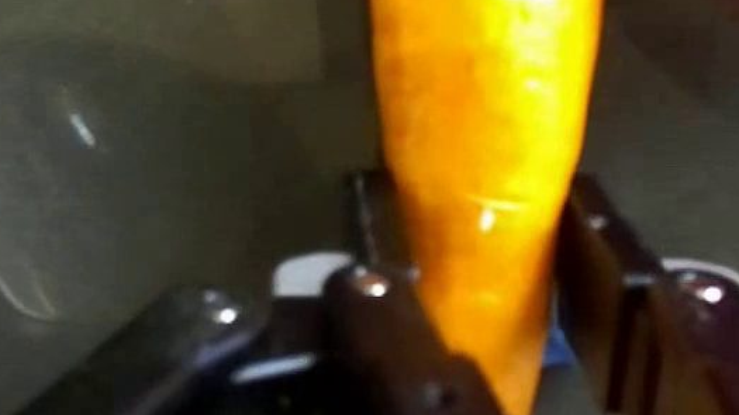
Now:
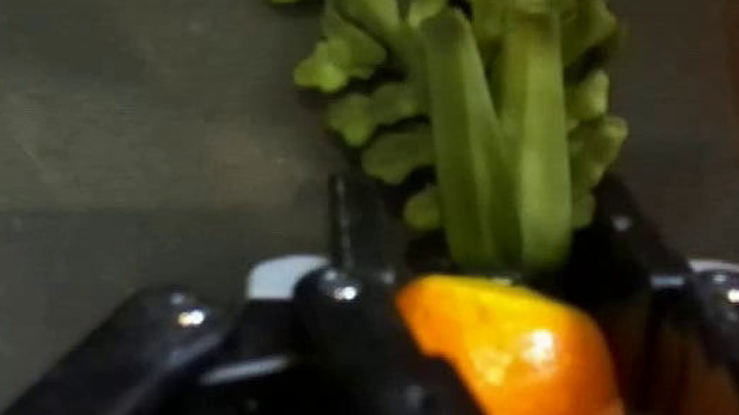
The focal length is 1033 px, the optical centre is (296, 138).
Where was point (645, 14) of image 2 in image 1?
out of view
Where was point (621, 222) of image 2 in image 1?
on the gripper
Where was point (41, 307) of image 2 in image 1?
out of view
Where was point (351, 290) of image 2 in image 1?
on the gripper
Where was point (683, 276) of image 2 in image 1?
on the gripper
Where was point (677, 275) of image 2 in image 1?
on the gripper
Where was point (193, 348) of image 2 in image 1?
on the gripper
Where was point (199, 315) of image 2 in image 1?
on the gripper
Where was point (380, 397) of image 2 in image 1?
on the gripper
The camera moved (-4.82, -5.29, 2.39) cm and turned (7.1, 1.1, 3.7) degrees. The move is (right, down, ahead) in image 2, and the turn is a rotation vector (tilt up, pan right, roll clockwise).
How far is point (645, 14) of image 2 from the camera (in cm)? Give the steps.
Match in image 1: out of view, so can't triangulate
Depth by eye ~ 17.6 cm
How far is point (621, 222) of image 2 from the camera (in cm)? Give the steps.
Match in image 1: it moves with the camera, so can't triangulate
Depth by eye ~ 15.4 cm
